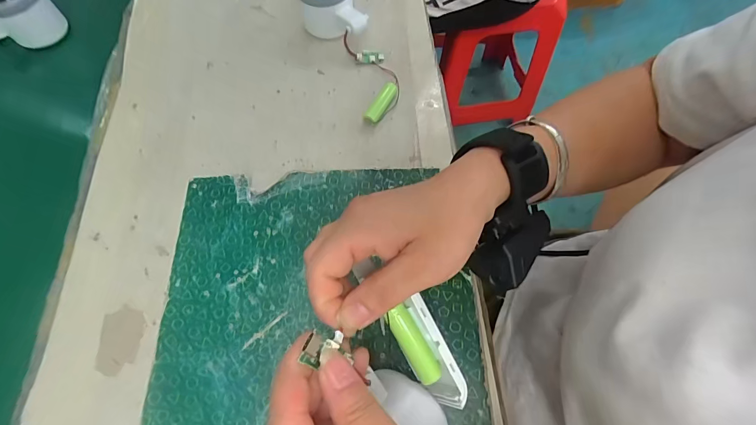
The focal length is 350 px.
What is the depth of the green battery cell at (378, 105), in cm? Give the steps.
Endpoints: (396, 84), (369, 122)
Physical size: about 4.6 cm
Size in the image = sqrt((396 - 369)^2 + (122 - 84)^2) = 47 px
Depth = focal length * physical size / size in the image = 350 * 4.6 / 47 = 34.3 cm
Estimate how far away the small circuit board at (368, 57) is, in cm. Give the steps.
Endpoints: (355, 57), (384, 57)
Physical size: about 3.1 cm
Size in the image = 384 - 355 = 29 px
Depth = focal length * physical size / size in the image = 350 * 3.1 / 29 = 37.4 cm
